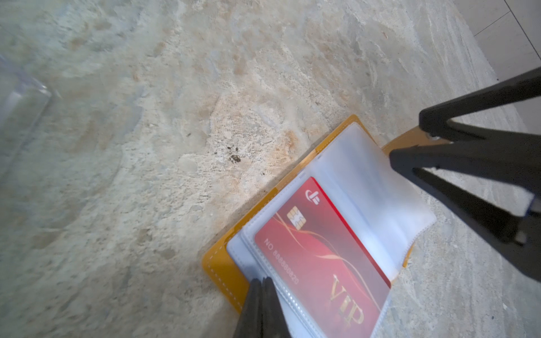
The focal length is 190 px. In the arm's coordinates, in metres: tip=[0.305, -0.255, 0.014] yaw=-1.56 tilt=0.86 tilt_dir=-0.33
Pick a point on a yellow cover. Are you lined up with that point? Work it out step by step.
Yellow cover: at (223, 272)
Going straight down, the gripper lands at: (252, 286)
Gap right in the picture: about -0.017 m
Gap up in the picture: about 0.007 m
Picture right, in the arm's axes = (cos(yaw), sin(yaw)) = (cos(-1.56), sin(-1.56)) = (0.011, -1.000)
Picture up, in the arm's axes = (-sin(yaw), cos(yaw)) = (1.000, 0.011)
Move = gap right * picture right + gap up * picture up = -0.017 * (0.011, -1.000) + 0.007 * (1.000, 0.011) = (0.007, 0.017) m
Target = tip + move = (0.305, -0.255) + (0.007, 0.017) = (0.312, -0.238) m
Distance to move = sqrt(0.007^2 + 0.017^2) = 0.018 m
Lined up (within 0.02 m)? 0.018 < 0.02, so yes
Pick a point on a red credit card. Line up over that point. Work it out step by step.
Red credit card: at (316, 248)
Going straight down, the gripper lands at: (252, 286)
Gap right in the picture: about 0.034 m
Gap up in the picture: about 0.018 m
Picture right, in the arm's axes = (cos(yaw), sin(yaw)) = (cos(-1.56), sin(-1.56)) = (0.011, -1.000)
Picture up, in the arm's axes = (-sin(yaw), cos(yaw)) = (1.000, 0.011)
Move = gap right * picture right + gap up * picture up = 0.034 * (0.011, -1.000) + 0.018 * (1.000, 0.011) = (0.018, -0.034) m
Target = tip + move = (0.305, -0.255) + (0.018, -0.034) = (0.323, -0.289) m
Distance to move = sqrt(0.018^2 + (-0.034)^2) = 0.038 m
Already lined up (within 0.02 m)? 0.038 >= 0.02, so no
